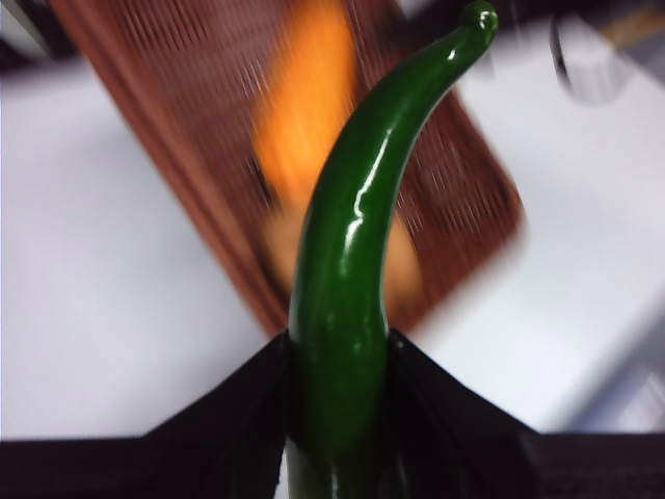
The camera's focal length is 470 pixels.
what is distance of the surface at (312,473) to the camera
A rough figure will do. About 11 cm.
distance camera the point at (358,261)
A rough figure will do. 11 cm from the camera.
I'm wondering how far the surface at (312,473) is from the point at (358,261). A rough figure will do. Roughly 5 cm.
How much farther away does the surface at (372,147) sit than the surface at (205,414)? A rough figure will do. Close to 3 cm.
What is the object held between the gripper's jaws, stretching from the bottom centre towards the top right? It is a long, glossy green pepper, like a chili.
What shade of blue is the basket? It isn't blue; it's reddish-brown.
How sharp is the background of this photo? The background is heavily blurred.
